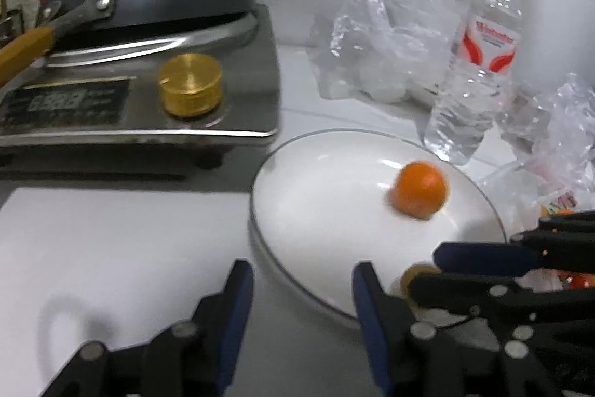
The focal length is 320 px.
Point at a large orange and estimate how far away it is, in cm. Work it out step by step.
Pixel: (419, 192)
Edges: (408, 214), (433, 165)
Apparent size = sqrt((433 - 408)**2 + (214 - 165)**2) = 55 px
Real size ~ 4.0 cm
Depth = focal length * real size / apparent size = 320 * 4.0 / 55 = 23.3 cm
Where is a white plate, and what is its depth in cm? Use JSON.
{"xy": [323, 215], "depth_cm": 21.8}
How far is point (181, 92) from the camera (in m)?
0.160
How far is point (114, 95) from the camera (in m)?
0.180
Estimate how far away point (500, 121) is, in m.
0.412
